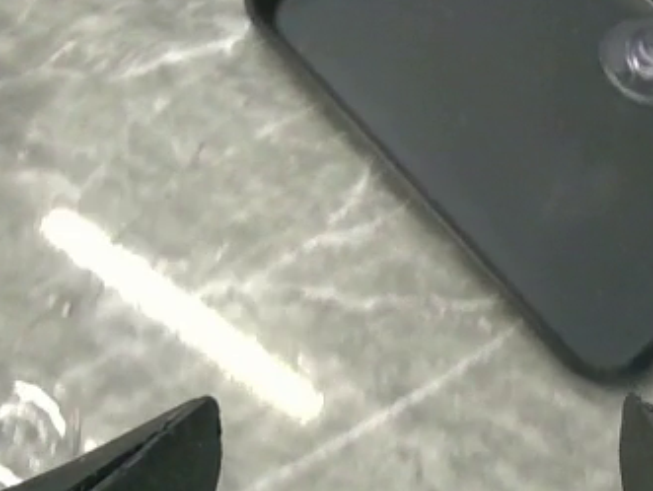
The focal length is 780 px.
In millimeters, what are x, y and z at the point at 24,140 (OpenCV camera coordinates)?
(-175, -60, 492)

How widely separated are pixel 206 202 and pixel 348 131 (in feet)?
0.311

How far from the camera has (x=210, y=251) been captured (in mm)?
458

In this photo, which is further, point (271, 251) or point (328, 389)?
point (271, 251)

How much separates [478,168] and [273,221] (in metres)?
0.126

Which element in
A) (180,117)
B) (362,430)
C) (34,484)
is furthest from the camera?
(180,117)

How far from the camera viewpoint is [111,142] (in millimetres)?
488

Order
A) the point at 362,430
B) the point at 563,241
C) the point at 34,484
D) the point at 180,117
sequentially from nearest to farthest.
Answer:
the point at 34,484, the point at 362,430, the point at 563,241, the point at 180,117

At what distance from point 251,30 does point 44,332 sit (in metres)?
0.222

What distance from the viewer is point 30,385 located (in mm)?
434

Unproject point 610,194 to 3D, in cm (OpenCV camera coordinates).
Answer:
(17.1, -3.2, 45.5)

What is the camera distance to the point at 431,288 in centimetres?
44.0

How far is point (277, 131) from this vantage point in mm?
485

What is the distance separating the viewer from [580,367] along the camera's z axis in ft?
1.335

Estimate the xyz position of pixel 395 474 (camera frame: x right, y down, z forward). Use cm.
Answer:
(3.6, 12.1, 40.1)

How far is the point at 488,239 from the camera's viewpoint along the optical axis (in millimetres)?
448

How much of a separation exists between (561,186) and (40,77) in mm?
322

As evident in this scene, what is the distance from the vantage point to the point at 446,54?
49.9cm

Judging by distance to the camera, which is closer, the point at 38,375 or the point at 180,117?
the point at 38,375

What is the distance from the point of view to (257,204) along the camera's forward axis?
46.7 centimetres

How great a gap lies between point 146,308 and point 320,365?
0.333ft

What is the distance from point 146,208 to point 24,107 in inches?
3.98

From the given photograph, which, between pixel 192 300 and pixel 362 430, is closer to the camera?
pixel 362 430
